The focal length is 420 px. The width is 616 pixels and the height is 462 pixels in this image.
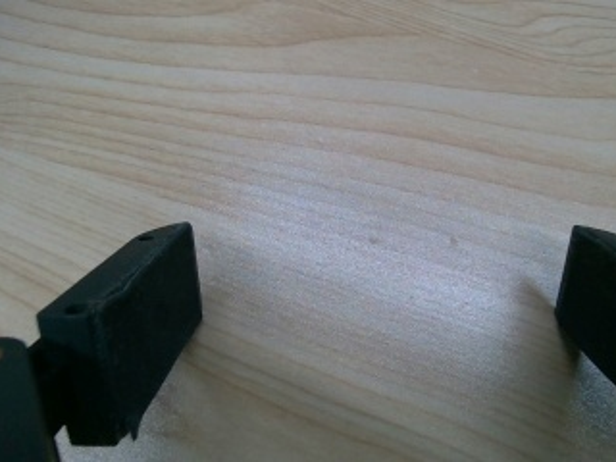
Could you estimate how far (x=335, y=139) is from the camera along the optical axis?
122 millimetres

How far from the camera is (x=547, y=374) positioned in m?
0.09

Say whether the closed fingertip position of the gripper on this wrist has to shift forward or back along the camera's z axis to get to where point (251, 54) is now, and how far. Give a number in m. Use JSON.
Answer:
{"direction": "forward", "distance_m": 0.028}

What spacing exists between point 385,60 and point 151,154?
0.08m

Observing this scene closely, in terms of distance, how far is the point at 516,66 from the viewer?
0.13 metres

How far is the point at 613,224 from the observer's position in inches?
4.10

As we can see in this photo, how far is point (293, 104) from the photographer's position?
0.13 meters

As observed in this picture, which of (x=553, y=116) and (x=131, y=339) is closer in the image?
(x=131, y=339)

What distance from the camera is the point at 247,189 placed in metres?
0.12

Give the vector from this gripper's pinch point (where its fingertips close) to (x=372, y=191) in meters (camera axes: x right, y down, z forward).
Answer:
(0.000, -0.017, 0.002)

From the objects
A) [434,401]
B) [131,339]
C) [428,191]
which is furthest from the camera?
[428,191]

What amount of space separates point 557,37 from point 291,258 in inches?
4.66

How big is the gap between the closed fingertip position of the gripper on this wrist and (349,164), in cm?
2.7

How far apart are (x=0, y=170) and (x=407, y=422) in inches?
5.04

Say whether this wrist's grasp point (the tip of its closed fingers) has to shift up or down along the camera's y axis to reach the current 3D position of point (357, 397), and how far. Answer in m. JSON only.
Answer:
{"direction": "down", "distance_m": 0.030}

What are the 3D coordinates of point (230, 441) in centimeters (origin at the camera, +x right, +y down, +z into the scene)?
(-1.6, 4.4, 8.9)

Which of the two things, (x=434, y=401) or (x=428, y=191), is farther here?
(x=428, y=191)

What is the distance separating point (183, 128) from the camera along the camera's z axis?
0.418 feet

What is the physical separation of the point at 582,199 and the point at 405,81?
6.2 cm

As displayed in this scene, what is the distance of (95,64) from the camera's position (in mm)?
142

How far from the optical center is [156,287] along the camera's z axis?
0.246 feet

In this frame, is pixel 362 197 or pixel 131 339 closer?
pixel 131 339

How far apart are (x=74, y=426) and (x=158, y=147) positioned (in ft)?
0.27

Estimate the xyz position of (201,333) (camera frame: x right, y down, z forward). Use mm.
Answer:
(-25, 24, 100)

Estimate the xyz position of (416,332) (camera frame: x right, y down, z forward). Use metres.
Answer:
(0.025, 0.024, 0.096)

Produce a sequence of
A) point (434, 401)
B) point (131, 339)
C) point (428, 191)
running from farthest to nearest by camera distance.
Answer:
point (428, 191) > point (434, 401) > point (131, 339)

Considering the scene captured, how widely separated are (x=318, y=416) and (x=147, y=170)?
3.17 inches
